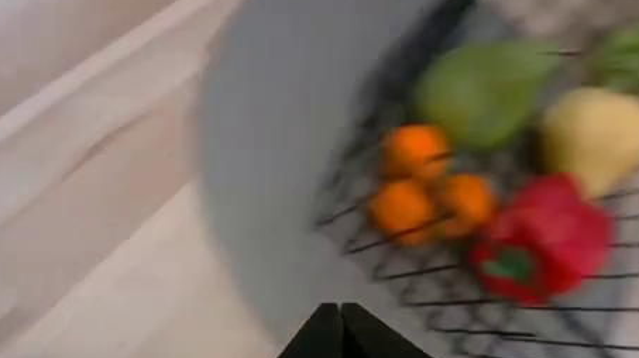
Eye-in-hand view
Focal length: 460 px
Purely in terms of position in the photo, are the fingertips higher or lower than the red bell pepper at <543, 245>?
In the photo, the fingertips appear lower than the red bell pepper at <543, 245>.

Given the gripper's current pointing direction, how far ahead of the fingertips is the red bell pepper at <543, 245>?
16.7 centimeters forward.

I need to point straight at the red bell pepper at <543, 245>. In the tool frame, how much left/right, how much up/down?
It's 14.5 centimeters to the right and 3.8 centimeters down in the gripper's frame.

